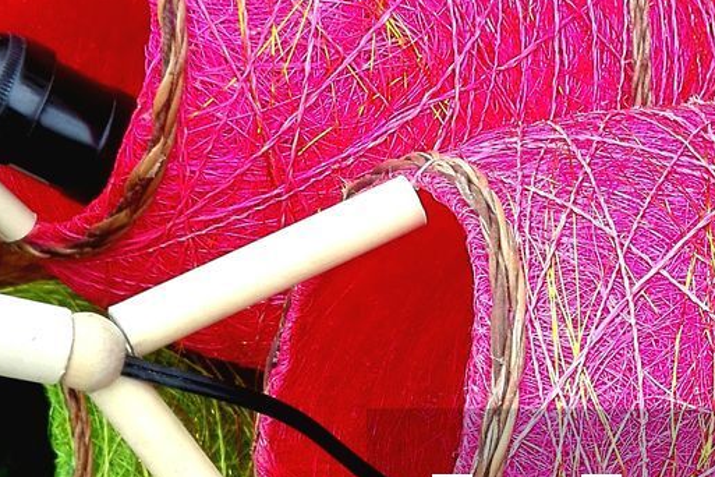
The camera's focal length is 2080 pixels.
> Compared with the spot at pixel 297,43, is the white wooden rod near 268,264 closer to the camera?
Yes
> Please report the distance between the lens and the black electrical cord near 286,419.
631mm
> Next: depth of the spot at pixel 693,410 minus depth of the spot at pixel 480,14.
-128mm
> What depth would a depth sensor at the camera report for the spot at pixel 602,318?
635mm
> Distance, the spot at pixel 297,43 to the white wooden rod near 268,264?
166mm
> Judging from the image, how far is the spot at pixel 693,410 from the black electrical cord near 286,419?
124mm
